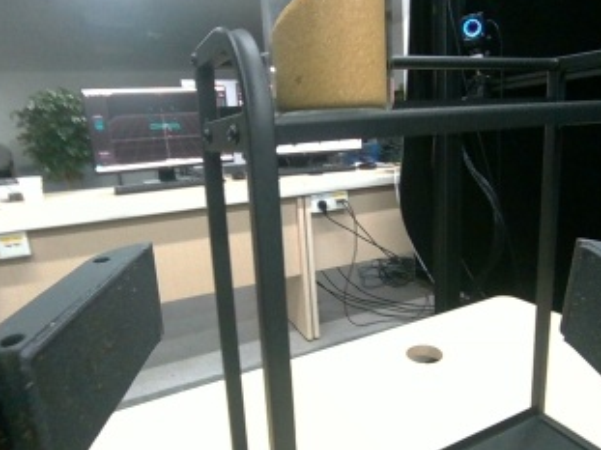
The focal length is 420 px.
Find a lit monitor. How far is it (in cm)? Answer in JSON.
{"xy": [153, 126], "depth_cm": 158.2}
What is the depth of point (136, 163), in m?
1.567
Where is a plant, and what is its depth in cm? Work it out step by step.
Location: (57, 130)
Endpoints: (44, 91), (63, 180)
Size in pixels = sqrt((63 - 44)^2 + (180 - 91)^2) = 91 px
True size: about 61.6 cm
Depth = focal length * true size / size in pixels = 420 * 61.6 / 91 = 284.3 cm
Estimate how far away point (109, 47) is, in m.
3.768
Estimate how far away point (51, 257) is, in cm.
121.7
